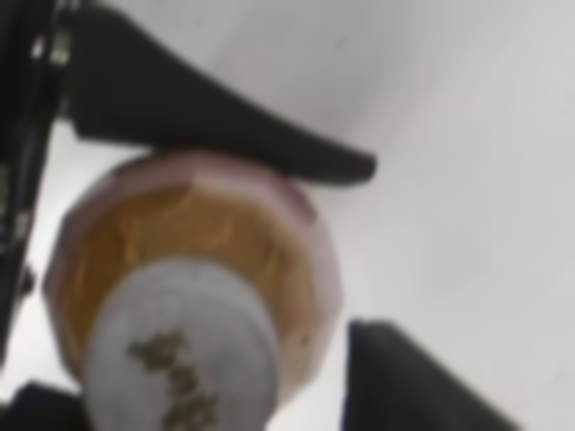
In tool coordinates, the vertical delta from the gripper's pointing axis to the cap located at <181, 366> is 0.8 cm up.
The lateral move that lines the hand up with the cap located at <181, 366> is 0.3 cm to the right.
